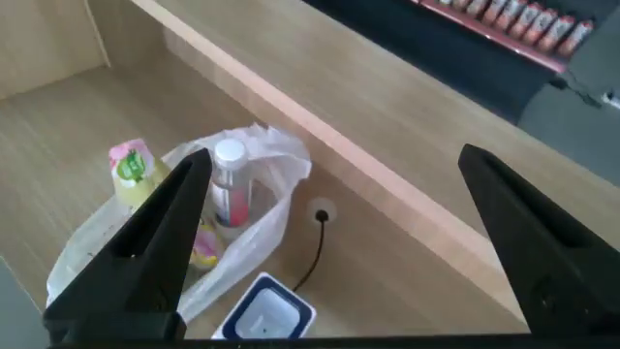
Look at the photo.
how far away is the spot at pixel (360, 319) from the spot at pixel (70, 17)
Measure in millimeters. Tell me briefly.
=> Close to 789 millimeters.
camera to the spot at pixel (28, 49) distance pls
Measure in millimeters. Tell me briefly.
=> Estimated at 615 millimeters.
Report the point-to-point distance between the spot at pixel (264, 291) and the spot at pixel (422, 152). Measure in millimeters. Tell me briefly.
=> About 268 millimeters.
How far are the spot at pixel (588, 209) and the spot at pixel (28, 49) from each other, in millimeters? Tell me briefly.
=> 955 millimeters
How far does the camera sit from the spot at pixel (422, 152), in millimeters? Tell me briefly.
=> 360 millimeters from the camera.
